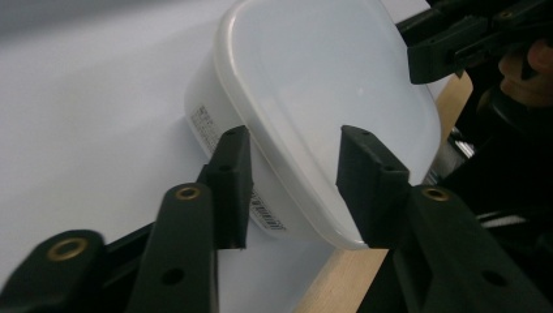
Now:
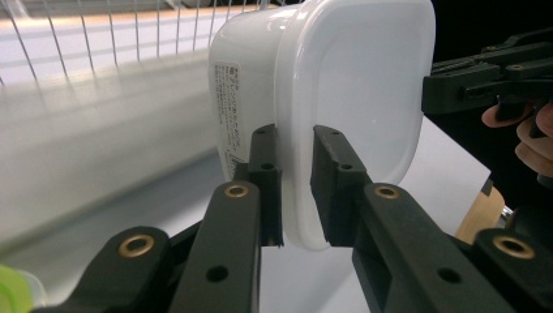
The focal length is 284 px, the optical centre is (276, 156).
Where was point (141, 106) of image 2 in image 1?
out of view
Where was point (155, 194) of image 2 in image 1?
out of view
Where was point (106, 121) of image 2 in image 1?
out of view
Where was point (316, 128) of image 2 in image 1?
moved
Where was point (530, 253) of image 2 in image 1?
on the gripper
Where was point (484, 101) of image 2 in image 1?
moved
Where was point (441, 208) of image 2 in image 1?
hidden
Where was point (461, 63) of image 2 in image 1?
moved
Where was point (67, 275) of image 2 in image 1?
out of view
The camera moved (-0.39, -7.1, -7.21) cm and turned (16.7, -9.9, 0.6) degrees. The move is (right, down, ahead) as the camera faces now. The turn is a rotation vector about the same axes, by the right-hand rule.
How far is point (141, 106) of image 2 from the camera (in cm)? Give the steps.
Match in image 1: out of view, so can't triangulate
Depth by eye ~ 29.4 cm
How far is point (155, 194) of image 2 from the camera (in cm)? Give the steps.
Match in image 1: out of view, so can't triangulate
Depth by eye ~ 25.6 cm
